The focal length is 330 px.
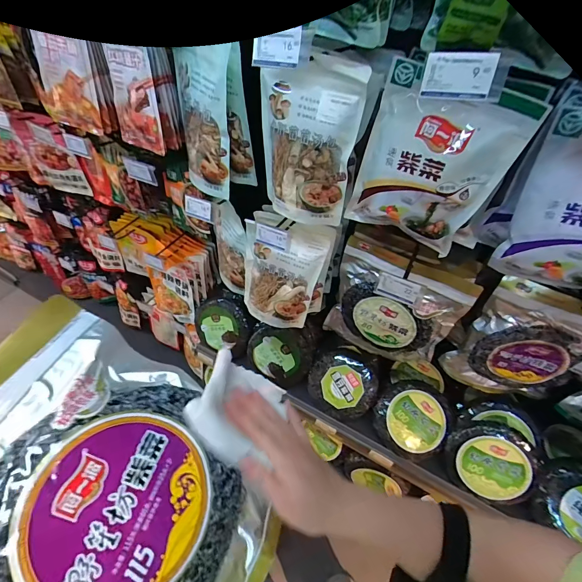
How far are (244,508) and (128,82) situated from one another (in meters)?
0.756

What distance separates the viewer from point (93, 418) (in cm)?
29.0

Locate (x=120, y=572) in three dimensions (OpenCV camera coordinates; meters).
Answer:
(-0.132, 0.217, 0.255)

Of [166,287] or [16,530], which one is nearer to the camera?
[16,530]

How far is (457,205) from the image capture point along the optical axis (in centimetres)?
51.4

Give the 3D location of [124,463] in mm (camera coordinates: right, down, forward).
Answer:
(-144, 149, 287)

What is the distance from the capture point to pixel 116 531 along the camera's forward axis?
0.265 meters

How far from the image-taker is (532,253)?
1.695 feet

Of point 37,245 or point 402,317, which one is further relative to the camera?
point 37,245

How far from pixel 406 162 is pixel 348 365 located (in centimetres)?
66.8

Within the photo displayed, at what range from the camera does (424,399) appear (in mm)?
949

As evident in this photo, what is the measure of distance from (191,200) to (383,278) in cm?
42.7

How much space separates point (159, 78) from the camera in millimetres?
630

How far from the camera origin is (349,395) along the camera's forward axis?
101.1cm

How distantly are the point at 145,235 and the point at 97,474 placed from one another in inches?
39.16

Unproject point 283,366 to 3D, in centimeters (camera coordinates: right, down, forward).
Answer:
(-2.5, 23.6, 104.0)

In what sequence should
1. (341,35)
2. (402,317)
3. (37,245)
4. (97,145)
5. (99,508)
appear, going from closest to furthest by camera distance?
(99,508) < (341,35) < (402,317) < (97,145) < (37,245)

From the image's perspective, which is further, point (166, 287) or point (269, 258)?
point (166, 287)

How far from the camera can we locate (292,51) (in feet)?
1.314

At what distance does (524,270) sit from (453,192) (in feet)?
0.604

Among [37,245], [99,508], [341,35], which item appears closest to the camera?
[99,508]

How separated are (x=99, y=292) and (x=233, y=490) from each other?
5.291 ft

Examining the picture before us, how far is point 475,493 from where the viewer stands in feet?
2.884
